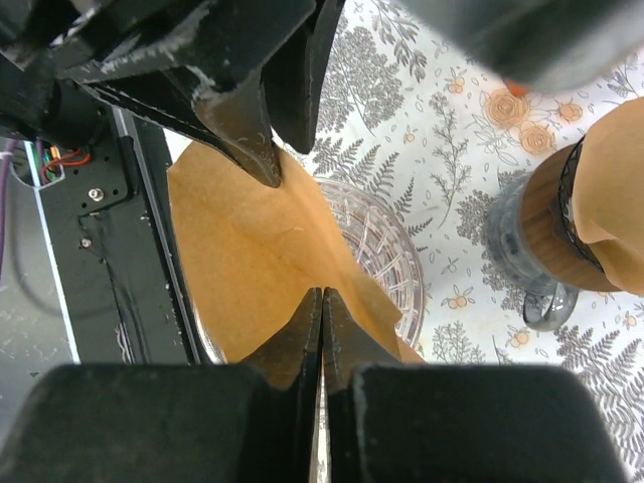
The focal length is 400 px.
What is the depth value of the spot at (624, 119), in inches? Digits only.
7.7
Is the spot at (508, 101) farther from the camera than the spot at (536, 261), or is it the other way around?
spot at (508, 101)
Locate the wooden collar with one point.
(548, 226)
